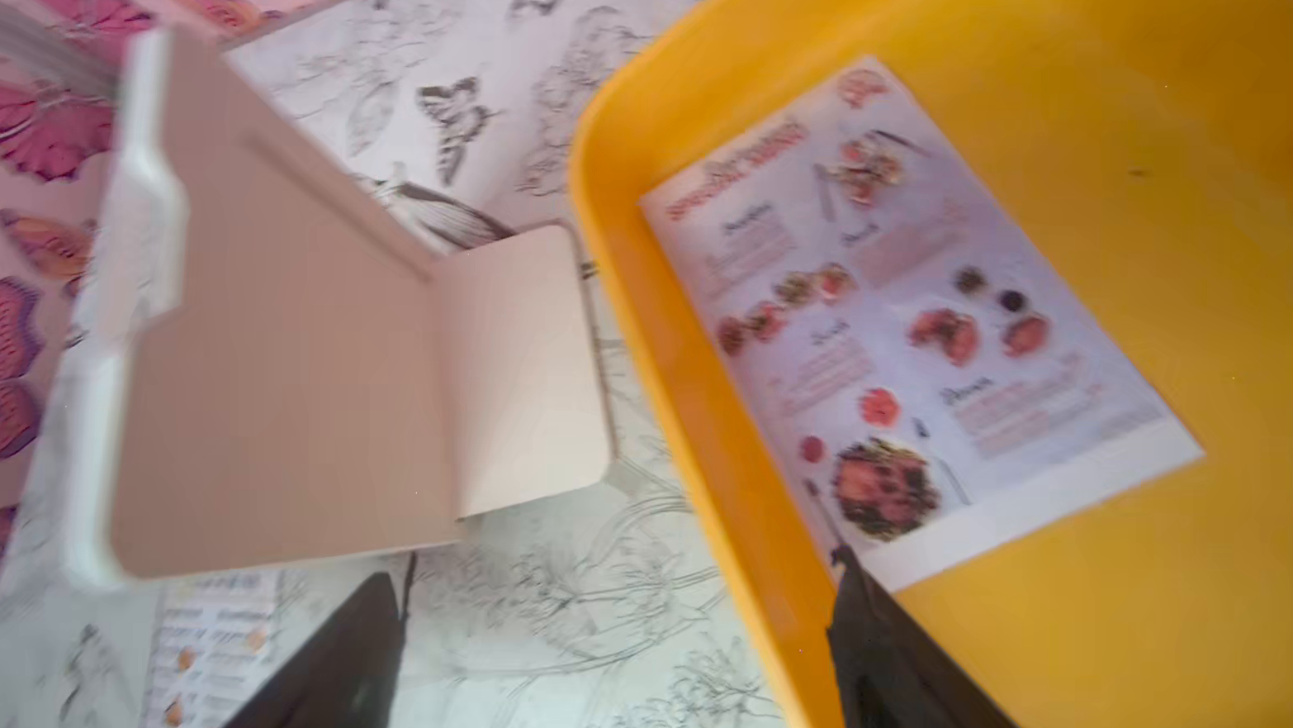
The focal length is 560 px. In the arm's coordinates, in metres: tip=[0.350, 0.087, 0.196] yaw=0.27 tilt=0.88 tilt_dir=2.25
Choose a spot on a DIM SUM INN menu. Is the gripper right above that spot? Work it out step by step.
DIM SUM INN menu: at (936, 386)
Going straight down, the gripper lands at: (776, 542)
Gap right in the image ≈ 0.067 m
Gap up in the image ≈ 0.059 m
Image right, in the arm's axes = (cos(yaw), sin(yaw)) = (cos(0.27), sin(0.27)) = (0.964, 0.267)
Image up, in the arm's axes = (-sin(yaw), cos(yaw)) = (-0.267, 0.964)
Move = gap right × image right + gap up × image up = 0.067 × (0.964, 0.267) + 0.059 × (-0.267, 0.964) = (0.049, 0.075) m
Goal = tip + move = (0.350, 0.087) + (0.049, 0.075) = (0.399, 0.162) m
Length of the move = √(0.049² + 0.075²) = 0.090 m
Lined up (within 0.02 m)? 0.090 ≥ 0.02, so no
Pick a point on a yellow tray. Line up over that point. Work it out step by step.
Yellow tray: at (1167, 79)
Going straight down, the gripper lands at: (776, 542)
Gap right in the image ≈ 0.167 m
Gap up in the image ≈ 0.170 m
Image right, in the arm's axes = (cos(yaw), sin(yaw)) = (cos(0.27), sin(0.27)) = (0.964, 0.267)
Image up, in the arm's axes = (-sin(yaw), cos(yaw)) = (-0.267, 0.964)
Move = gap right × image right + gap up × image up = 0.167 × (0.964, 0.267) + 0.170 × (-0.267, 0.964) = (0.116, 0.208) m
Goal = tip + move = (0.350, 0.087) + (0.116, 0.208) = (0.466, 0.295) m
Length of the move = √(0.116² + 0.208²) = 0.238 m
Lined up to begin with (within 0.02 m)? 0.238 ≥ 0.02, so no
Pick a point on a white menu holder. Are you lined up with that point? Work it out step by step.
White menu holder: at (325, 389)
Going straight down, the gripper lands at: (776, 542)
Gap right in the image ≈ -0.156 m
Gap up in the image ≈ 0.052 m
Image right, in the arm's axes = (cos(yaw), sin(yaw)) = (cos(0.27), sin(0.27)) = (0.964, 0.267)
Image up, in the arm's axes = (-sin(yaw), cos(yaw)) = (-0.267, 0.964)
Move = gap right × image right + gap up × image up = -0.156 × (0.964, 0.267) + 0.052 × (-0.267, 0.964) = (-0.164, 0.008) m
Goal = tip + move = (0.350, 0.087) + (-0.164, 0.008) = (0.186, 0.095) m
Length of the move = √((-0.164)² + 0.008²) = 0.164 m
Lined up (within 0.02 m)? 0.164 ≥ 0.02, so no
